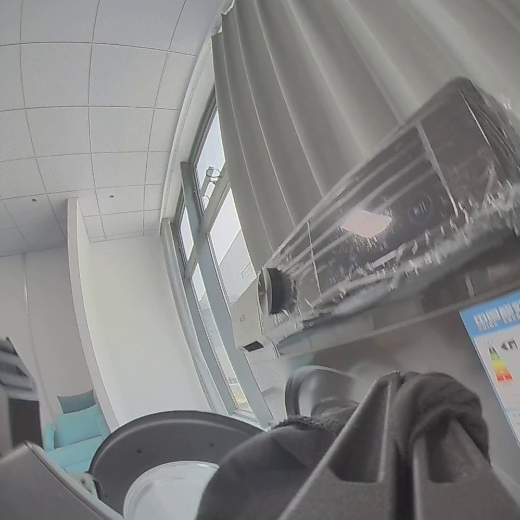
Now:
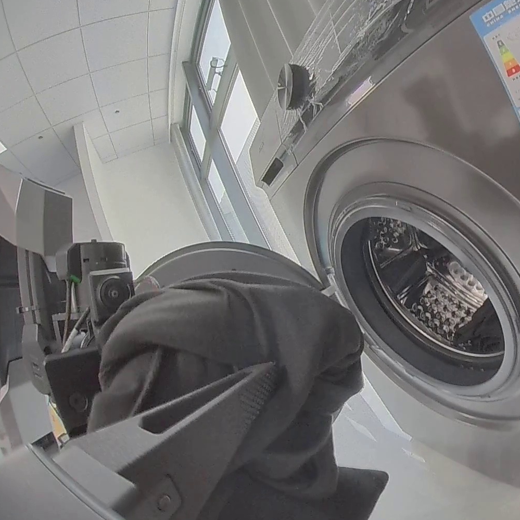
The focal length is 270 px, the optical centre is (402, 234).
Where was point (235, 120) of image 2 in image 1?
[223, 228]
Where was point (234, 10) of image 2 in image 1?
[232, 133]
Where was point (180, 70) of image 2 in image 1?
[178, 169]
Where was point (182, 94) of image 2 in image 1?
[177, 193]
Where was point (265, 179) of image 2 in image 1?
[246, 348]
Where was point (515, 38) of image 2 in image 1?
[509, 348]
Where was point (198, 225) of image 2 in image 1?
[176, 323]
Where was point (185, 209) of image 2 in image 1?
[165, 306]
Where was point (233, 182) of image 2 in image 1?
[215, 285]
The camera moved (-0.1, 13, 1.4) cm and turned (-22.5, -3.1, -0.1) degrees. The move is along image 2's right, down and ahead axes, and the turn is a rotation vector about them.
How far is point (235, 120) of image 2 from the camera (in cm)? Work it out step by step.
Same point in image 1: (223, 228)
Lens distortion: too large to triangulate
Depth ≈ 202.8 cm
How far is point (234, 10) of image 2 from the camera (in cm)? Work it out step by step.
Same point in image 1: (232, 133)
Lens distortion: too large to triangulate
Depth ≈ 94.0 cm
